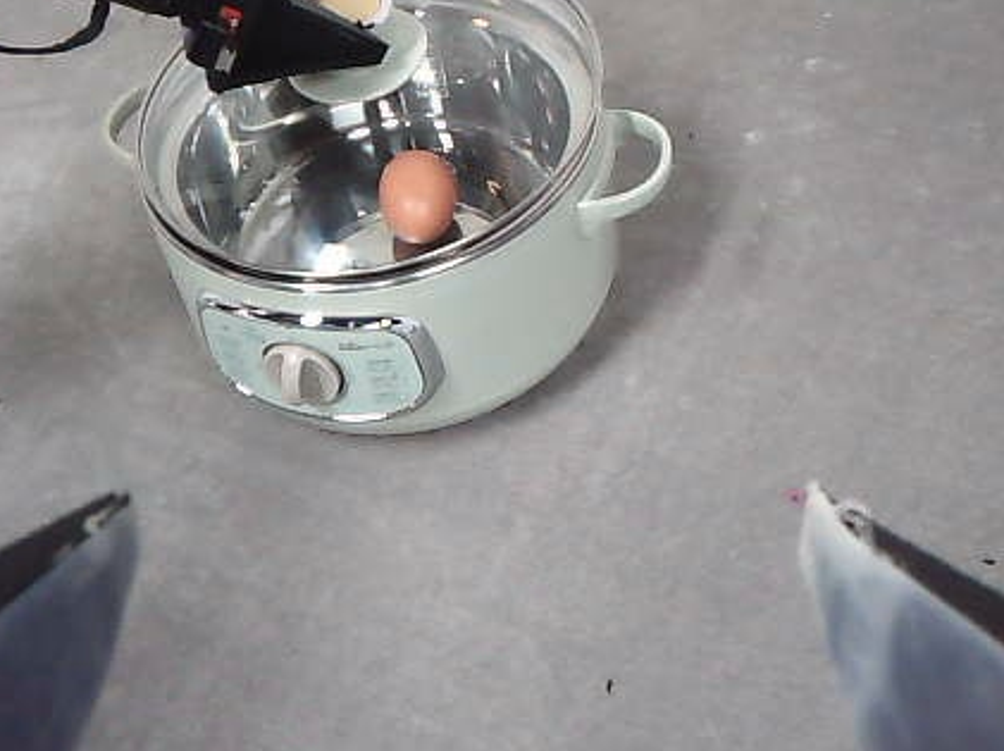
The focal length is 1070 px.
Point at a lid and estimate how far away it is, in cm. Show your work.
Pixel: (509, 41)
Endpoints: (138, 158), (600, 70)
Size in the image = √((600 − 138)² + (158 − 70)²) = 470 px
Physical size ≈ 23.8 cm
Distance from the camera = focal length × physical size ÷ size in the image = 1070 × 23.8 ÷ 470 = 54.2 cm
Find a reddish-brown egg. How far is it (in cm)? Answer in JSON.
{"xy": [418, 196], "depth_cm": 58.4}
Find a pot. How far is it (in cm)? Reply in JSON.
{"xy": [497, 344], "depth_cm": 52.2}
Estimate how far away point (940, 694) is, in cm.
10.3
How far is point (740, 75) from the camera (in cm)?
73.3
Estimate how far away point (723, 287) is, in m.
0.62
